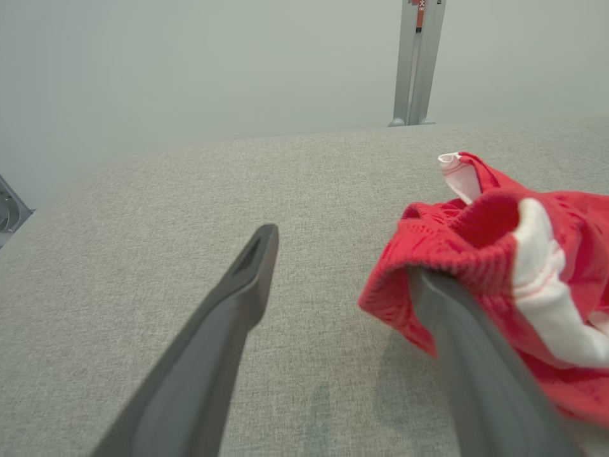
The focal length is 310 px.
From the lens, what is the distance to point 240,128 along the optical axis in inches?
28.13

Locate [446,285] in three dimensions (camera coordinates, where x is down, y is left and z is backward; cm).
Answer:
(1.5, -3.8, -7.9)

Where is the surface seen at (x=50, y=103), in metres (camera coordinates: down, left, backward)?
(-0.265, 0.539, -0.669)

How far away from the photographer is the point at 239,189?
0.319 m

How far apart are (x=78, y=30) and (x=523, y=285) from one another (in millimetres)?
789

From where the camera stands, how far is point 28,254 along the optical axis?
29.9 centimetres

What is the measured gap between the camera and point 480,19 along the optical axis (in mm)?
546

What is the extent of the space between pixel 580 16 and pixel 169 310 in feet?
2.792

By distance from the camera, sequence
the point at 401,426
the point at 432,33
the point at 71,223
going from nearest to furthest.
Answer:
the point at 401,426, the point at 71,223, the point at 432,33

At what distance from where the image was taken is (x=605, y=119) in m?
0.387

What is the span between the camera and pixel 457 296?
76 mm

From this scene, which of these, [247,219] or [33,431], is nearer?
[33,431]

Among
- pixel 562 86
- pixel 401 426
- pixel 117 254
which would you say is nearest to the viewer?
pixel 401 426

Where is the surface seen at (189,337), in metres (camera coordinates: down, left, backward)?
(0.023, 0.024, -0.068)

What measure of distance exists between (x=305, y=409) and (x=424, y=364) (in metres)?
0.072

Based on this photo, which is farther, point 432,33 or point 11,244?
point 432,33

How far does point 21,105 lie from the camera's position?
2.195ft

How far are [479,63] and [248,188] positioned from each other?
0.591 metres

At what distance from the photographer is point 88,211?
1.093 ft

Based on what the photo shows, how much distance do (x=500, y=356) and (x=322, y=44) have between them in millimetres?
658

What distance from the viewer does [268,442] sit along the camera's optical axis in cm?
16.5

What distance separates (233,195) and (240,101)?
1.442 feet

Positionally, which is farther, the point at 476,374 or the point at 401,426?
the point at 401,426
